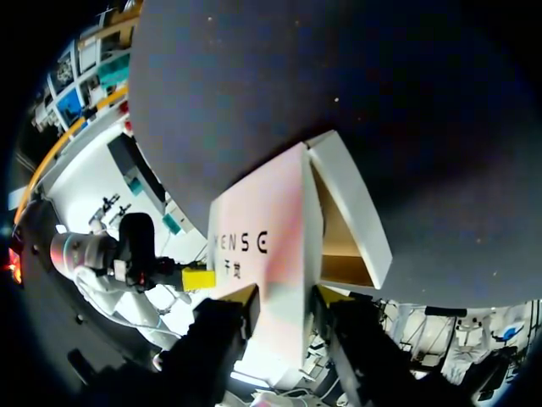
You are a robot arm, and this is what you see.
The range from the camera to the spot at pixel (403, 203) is 12 cm.
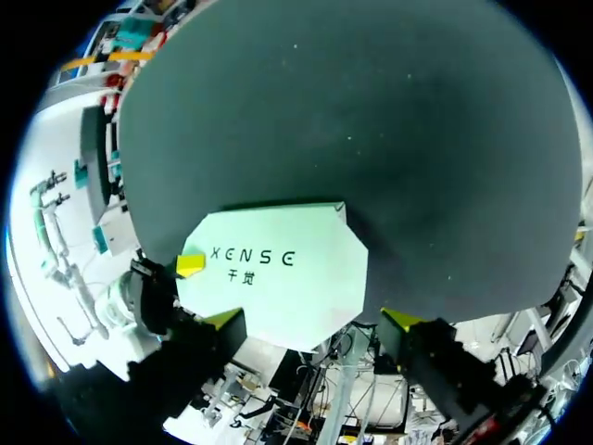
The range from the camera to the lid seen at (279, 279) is 19 cm.
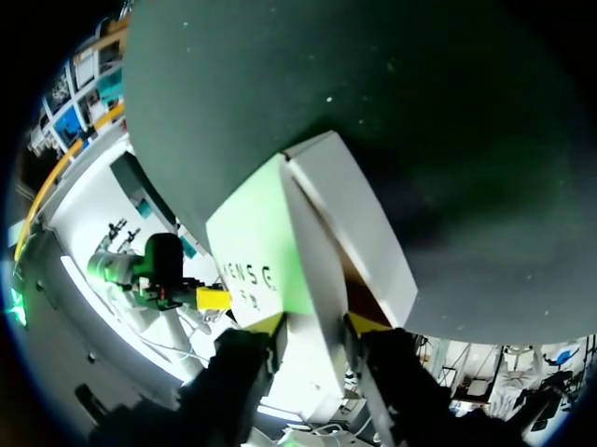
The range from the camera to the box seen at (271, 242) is 10 cm.
